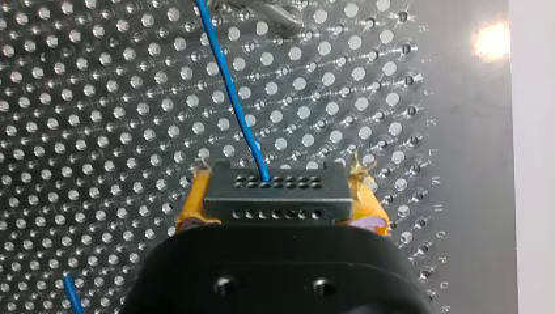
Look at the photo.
Which of the two, the black connector at (274, 190) or pixel (117, 54), is further from the camera? Use a full sentence.
=> Of the black connector at (274, 190) and pixel (117, 54), the more distant from the viewpoint is pixel (117, 54).
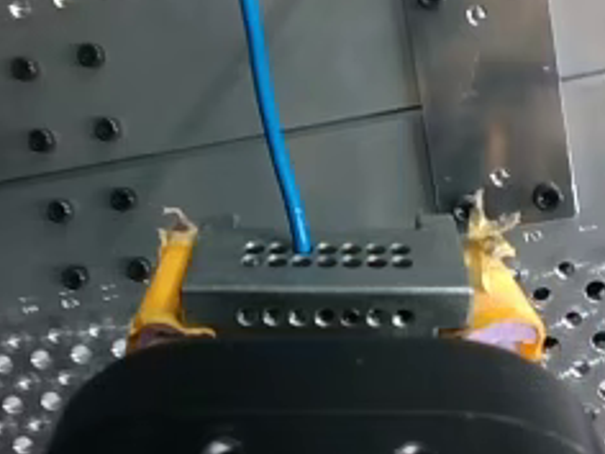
Which of the two, pixel (237, 211) or the rigid connector at (316, 306), is further from the camera? Use a full sentence.
=> Of pixel (237, 211) and the rigid connector at (316, 306), the more distant from the viewpoint is pixel (237, 211).
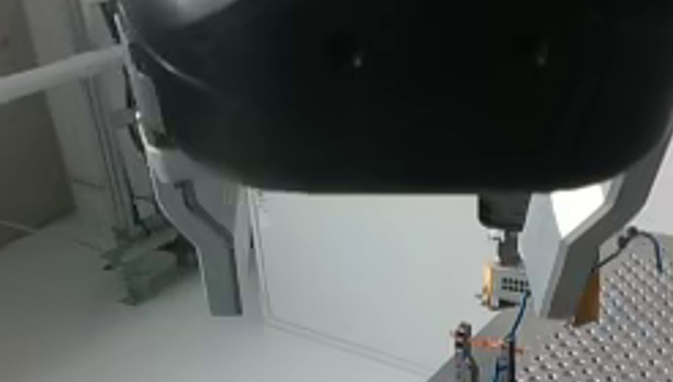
Which of the two, pixel (170, 271) or the clip at (472, 372), is further from the camera? Use a full sentence.
=> Of pixel (170, 271) and the clip at (472, 372), the more distant from the viewpoint is pixel (170, 271).
